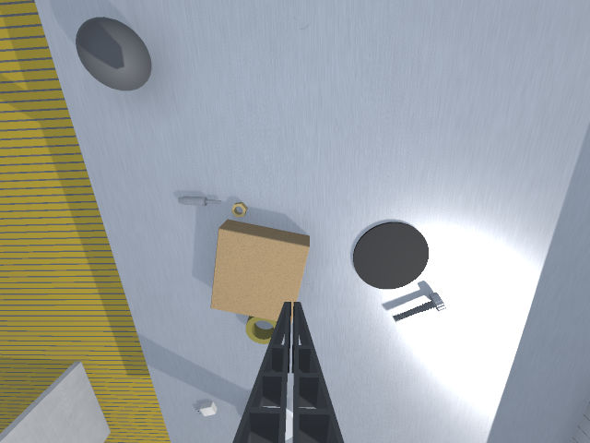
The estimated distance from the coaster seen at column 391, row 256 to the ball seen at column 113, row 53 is 34.5cm.
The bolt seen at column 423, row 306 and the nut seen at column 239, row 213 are 26.3cm apart.
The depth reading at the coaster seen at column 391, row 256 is 30.7cm.
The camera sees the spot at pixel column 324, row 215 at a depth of 29.9cm.
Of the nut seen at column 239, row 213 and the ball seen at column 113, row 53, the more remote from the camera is the nut.
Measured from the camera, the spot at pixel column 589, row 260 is 30.1cm away.
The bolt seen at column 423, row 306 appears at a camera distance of 31.7cm.
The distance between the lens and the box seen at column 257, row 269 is 28.9cm.
